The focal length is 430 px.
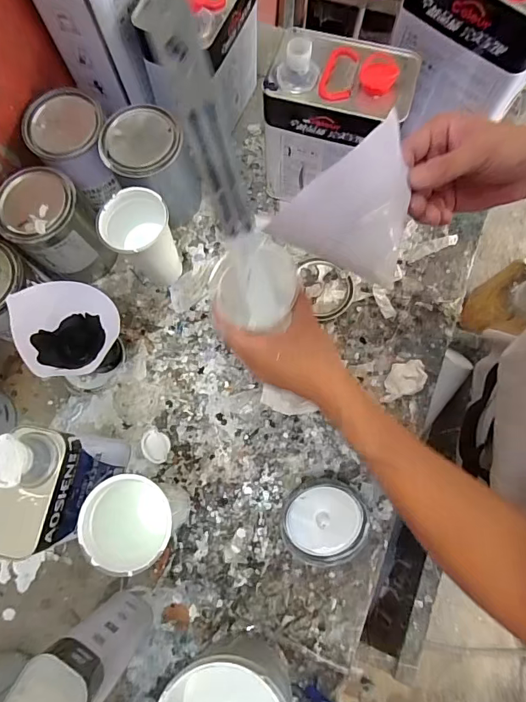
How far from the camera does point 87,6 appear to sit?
1.612 ft

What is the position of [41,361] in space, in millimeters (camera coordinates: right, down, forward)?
(-258, 12, 501)

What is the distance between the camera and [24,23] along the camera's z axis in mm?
520

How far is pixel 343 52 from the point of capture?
0.50m

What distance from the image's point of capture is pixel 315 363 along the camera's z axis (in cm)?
39.4

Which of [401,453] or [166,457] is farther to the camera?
[166,457]

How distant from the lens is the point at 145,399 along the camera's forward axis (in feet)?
1.92

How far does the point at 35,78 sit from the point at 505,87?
57.1cm

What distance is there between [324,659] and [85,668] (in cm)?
27.7

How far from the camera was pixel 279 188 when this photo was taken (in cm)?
63.4

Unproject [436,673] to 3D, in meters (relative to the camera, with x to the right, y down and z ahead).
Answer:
(0.480, 0.890, 1.188)

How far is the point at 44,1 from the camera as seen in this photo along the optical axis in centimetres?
50.1

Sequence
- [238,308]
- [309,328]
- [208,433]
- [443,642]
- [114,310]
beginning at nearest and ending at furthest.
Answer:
[309,328] < [238,308] < [114,310] < [208,433] < [443,642]

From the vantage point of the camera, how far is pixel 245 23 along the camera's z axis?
0.57 m

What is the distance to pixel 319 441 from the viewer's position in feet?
1.84

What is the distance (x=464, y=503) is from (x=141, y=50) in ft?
2.09

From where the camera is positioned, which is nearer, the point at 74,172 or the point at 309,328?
the point at 309,328

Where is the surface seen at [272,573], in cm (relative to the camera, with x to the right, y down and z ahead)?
(1.1, 27.2, 52.6)

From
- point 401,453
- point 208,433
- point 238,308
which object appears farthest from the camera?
point 208,433

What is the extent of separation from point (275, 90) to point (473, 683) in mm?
1467

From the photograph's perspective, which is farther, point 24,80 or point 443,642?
point 443,642

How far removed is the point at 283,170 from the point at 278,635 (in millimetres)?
590

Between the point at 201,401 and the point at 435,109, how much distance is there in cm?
49.1
